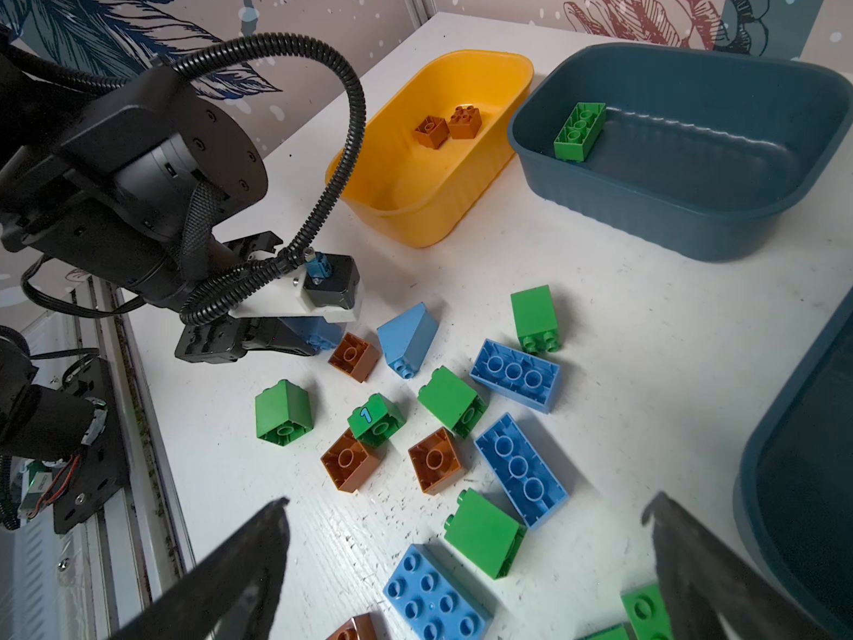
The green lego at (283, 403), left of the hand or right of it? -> left
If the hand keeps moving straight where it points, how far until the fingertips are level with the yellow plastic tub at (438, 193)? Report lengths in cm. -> 29
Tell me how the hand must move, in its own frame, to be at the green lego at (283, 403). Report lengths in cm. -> 16 to the left, then 12 down, then 19 forward
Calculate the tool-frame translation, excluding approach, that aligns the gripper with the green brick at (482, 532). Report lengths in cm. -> 1 to the right, then 13 down
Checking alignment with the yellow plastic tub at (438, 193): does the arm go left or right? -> left
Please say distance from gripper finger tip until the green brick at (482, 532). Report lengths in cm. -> 15
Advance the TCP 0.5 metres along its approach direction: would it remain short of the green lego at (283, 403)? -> nope
